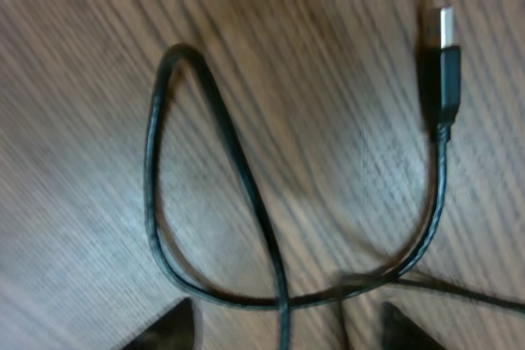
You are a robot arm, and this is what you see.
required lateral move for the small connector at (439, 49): right
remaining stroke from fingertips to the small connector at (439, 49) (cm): 6.1
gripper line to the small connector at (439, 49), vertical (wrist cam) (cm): 6.4 up
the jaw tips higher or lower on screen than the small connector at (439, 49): lower
